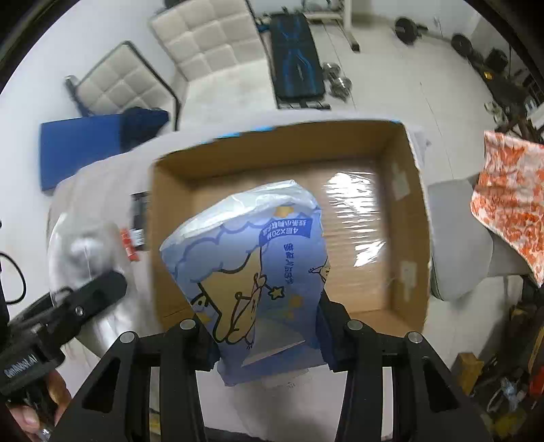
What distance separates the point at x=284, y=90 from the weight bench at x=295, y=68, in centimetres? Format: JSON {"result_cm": 18.4}
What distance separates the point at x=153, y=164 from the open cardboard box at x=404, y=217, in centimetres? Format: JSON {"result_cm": 34.6}
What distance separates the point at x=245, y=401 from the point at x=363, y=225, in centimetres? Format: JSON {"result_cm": 38.3}
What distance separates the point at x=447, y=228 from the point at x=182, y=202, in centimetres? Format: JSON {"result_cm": 74.6}
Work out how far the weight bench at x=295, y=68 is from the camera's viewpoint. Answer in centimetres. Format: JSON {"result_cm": 97.2}
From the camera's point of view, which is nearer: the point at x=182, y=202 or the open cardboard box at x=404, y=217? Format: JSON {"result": "open cardboard box at x=404, y=217"}
